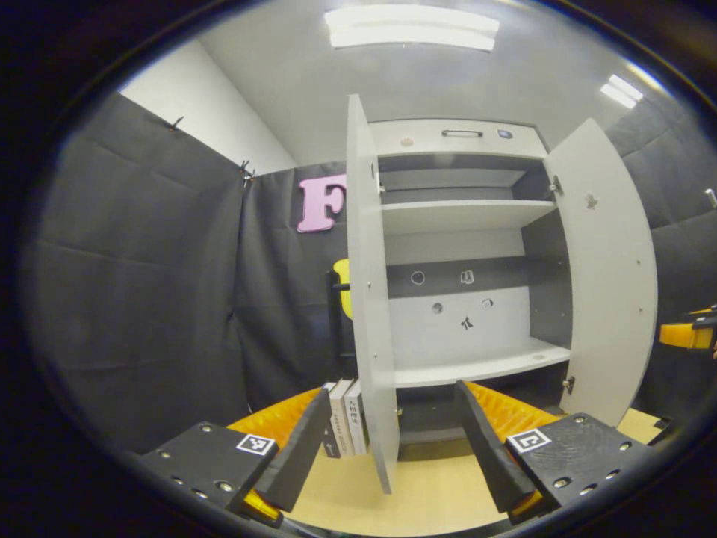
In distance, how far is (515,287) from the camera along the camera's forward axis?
0.630 meters

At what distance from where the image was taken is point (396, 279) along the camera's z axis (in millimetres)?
678

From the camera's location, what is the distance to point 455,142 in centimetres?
48.6

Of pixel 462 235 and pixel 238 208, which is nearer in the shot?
pixel 462 235

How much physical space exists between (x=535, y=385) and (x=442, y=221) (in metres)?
0.711

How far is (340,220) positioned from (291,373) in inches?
29.25

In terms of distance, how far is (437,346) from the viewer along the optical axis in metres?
0.636

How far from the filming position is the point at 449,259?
0.663 m

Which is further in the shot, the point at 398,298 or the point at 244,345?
the point at 244,345

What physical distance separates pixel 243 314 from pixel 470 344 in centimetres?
89.3

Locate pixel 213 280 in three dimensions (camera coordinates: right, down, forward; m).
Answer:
(-0.682, 0.057, 0.965)

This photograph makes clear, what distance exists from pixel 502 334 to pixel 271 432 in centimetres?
72.3

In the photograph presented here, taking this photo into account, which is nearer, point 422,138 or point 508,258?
point 422,138

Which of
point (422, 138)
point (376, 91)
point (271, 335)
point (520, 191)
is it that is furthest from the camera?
point (376, 91)

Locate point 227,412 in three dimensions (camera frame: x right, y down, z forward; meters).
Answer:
(-0.666, 0.767, 0.817)

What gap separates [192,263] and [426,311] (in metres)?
1.051

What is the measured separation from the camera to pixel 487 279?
64.0 cm

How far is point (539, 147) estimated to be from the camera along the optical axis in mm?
460

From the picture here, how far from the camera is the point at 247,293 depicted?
954mm

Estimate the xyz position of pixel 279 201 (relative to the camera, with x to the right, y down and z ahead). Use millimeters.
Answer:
(-374, -354, 1032)

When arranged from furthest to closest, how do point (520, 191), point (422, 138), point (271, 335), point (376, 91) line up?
point (376, 91) > point (271, 335) > point (520, 191) > point (422, 138)

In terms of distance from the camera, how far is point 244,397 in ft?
2.792

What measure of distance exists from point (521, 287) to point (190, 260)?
1.362m
